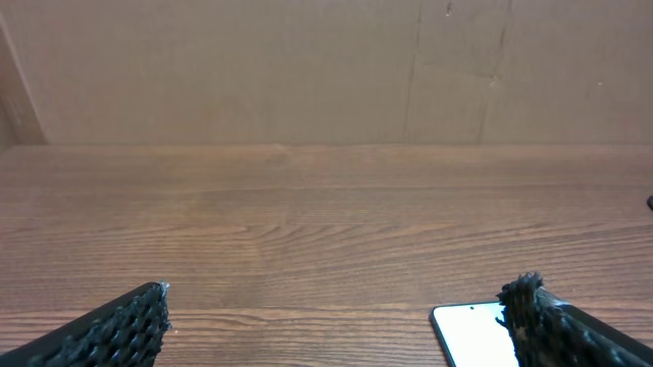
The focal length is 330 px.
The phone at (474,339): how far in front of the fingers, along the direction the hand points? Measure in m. 0.115 meters.
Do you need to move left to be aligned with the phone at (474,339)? No.
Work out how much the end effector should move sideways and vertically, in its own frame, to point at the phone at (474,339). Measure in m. Right 0.121 meters and down 0.160 meters.
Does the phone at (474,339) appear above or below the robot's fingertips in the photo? Below.
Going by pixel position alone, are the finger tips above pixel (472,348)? Yes.
